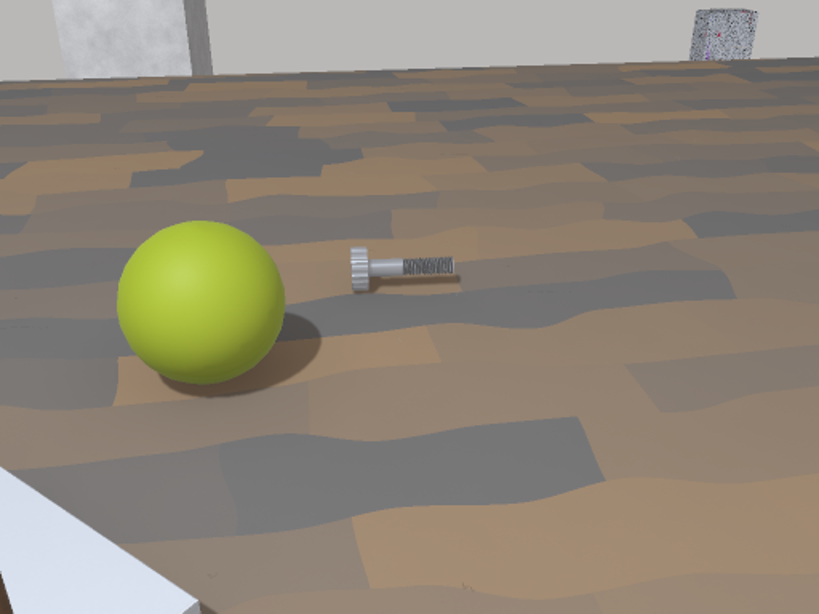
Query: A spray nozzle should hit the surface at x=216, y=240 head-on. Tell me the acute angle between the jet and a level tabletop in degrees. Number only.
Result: 67
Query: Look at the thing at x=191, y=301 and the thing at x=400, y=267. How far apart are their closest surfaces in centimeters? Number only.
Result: 5
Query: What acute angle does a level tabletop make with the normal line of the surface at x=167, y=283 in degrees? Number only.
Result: 39
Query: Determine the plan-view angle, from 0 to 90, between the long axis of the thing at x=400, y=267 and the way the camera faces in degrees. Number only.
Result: 85
